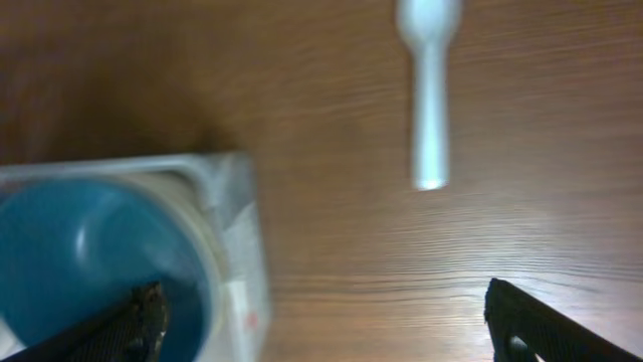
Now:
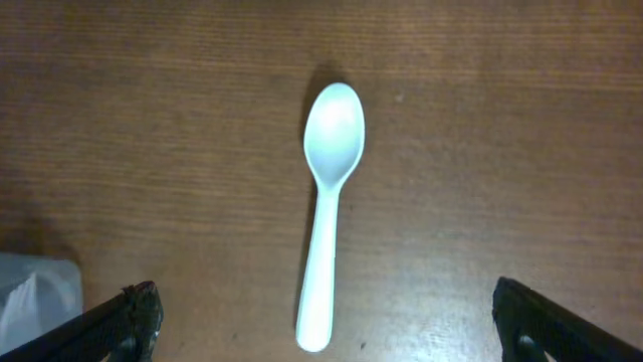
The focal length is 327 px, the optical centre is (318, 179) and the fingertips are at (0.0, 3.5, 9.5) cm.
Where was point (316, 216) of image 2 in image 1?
[420, 77]
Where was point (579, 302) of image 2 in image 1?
out of view
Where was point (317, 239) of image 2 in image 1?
[423, 99]
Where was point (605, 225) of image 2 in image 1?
out of view
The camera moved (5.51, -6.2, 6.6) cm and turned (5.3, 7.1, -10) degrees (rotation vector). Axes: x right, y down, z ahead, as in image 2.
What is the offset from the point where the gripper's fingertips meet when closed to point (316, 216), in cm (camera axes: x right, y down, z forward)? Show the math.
In image 1: (420, 77)
Lens distortion: small
Corrected for the turn = (420, 77) rotated by (-5.3, -7.1, 10) degrees = (388, 127)
Parallax in y = 127 - 216 = -89 px
Pixels from centre = 127 - 179 = -52 px
Depth = (focal length × move down - pixels from centre × move ahead) / parallax = (327 × (-6.2) - (-52) × 6.6) / (-89) = (-2027.4 - (-343.2)) / (-89) = -1684.2 / (-89) = 18.9 cm
Right of the camera = (x - centre x) × depth / focal length = (316 - 318) × 18.9 / 327 = -0.1 cm
Down from the camera = (y - centre y) × depth / focal length = (216 - 179) × 18.9 / 327 = 2.1 cm
Offset = (right, down, depth) - fingertips = (-0.1, 2.1, 18.9) - (0.0, 3.5, 9.5) = (-0.1, -1.4, 9.4) cm
Between the fingers? no
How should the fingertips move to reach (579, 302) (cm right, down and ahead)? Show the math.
In image 1: out of view, so can't triangulate
Estimated depth ≈ 20.0 cm
Right of the camera ≈ 16.2 cm
Down from the camera ≈ 7.6 cm
Offset = (right, down, depth) - fingertips = (16.2, 7.6, 20.0) - (0.0, 3.5, 9.5) = (16.2, 4.1, 10.5) cm
Between the fingers? no
